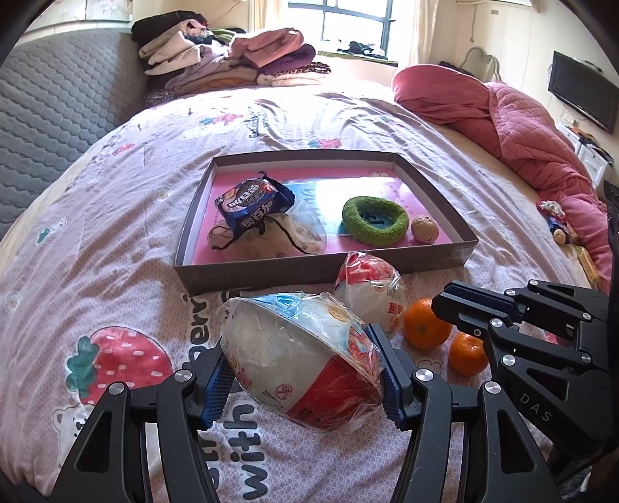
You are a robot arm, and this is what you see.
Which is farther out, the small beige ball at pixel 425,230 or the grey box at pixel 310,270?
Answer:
The small beige ball
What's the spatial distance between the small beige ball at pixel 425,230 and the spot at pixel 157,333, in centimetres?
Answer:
~27.2 centimetres
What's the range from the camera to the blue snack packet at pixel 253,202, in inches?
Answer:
~8.2 inches
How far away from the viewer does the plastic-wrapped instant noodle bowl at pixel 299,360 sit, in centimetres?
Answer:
~6.8 centimetres
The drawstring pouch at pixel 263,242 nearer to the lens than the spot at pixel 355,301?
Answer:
Nope
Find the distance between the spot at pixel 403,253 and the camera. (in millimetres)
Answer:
~206 millimetres
